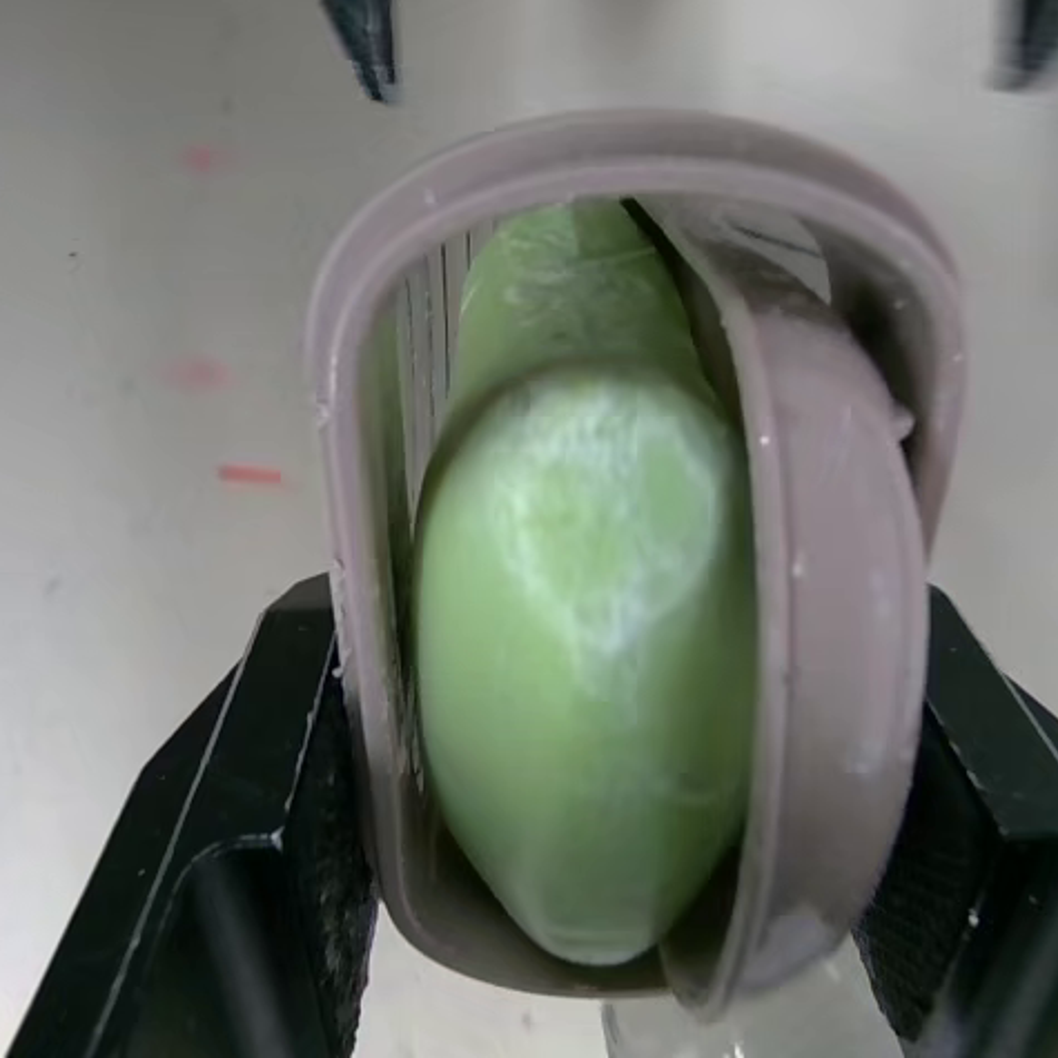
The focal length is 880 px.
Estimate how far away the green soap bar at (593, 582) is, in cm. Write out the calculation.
True span ≈ 2.3 cm
Opposite edges: (413, 589), (754, 577)
Apparent span = √((754 - 413)² + (589 - 577)²) = 341 px
Depth = focal length × true span / apparent span = 880 × 2.3 / 341 = 5.9 cm
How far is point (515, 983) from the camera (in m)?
0.070
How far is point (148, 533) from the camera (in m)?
0.157
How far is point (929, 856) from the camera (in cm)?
6.2
